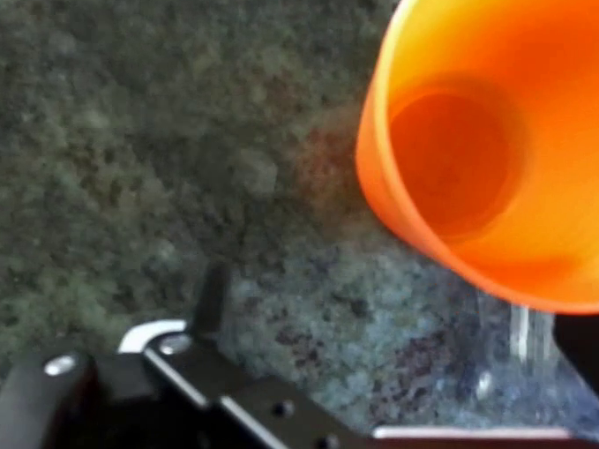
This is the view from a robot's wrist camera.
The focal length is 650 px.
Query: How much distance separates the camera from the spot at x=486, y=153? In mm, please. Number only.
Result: 194
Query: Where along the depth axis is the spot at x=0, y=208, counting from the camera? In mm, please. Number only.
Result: 194
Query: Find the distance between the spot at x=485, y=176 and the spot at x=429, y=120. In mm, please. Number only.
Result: 24
